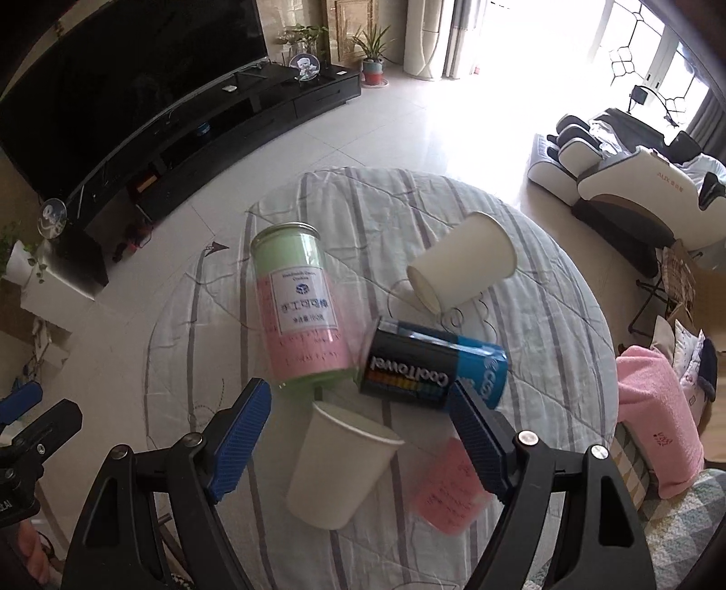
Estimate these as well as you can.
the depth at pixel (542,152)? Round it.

About 115 centimetres

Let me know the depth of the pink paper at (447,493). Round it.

About 16 centimetres

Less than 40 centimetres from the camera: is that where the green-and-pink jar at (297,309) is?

Yes

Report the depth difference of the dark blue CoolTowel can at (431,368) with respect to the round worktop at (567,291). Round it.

About -8 centimetres

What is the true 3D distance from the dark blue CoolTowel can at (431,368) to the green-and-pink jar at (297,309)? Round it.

About 10 centimetres

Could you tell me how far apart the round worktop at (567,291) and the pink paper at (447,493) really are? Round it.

About 26 centimetres

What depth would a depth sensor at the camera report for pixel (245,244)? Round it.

About 29 centimetres

